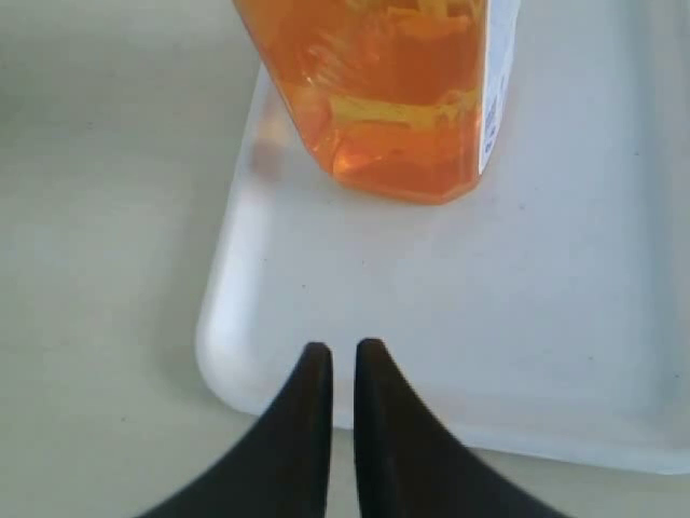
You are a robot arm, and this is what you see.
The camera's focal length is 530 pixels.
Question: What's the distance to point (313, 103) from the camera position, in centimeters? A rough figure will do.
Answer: It's about 18 cm away.

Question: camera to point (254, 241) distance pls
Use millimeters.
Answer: It's roughly 231 mm from the lens.

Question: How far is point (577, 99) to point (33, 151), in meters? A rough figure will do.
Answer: My estimate is 0.27 m.

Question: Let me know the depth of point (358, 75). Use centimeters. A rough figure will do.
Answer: Estimated at 16 cm.

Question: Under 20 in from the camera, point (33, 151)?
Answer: yes

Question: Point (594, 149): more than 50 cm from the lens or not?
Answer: no

